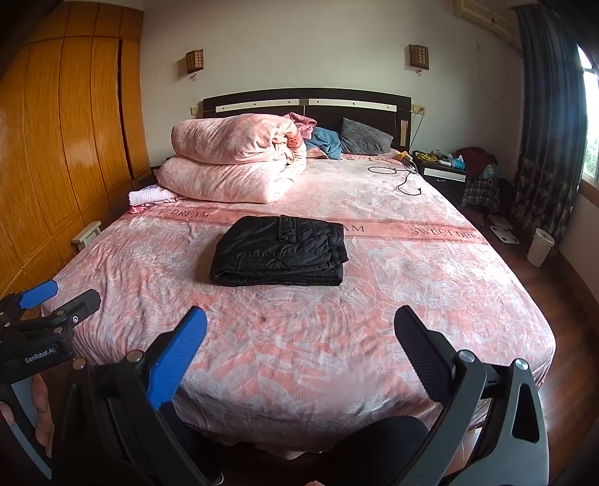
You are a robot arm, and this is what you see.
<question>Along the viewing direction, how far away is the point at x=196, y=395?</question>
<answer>Looks like 32.5 cm.</answer>
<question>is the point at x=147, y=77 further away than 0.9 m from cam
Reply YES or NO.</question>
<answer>YES</answer>
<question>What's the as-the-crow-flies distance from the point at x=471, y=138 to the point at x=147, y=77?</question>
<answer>~355.4 cm</answer>
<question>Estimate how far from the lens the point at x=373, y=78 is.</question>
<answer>Approximately 157.0 cm.</answer>
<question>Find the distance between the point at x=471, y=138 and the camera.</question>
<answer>About 168.3 cm from the camera.</answer>
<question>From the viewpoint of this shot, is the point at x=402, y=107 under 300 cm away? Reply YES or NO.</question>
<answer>YES</answer>
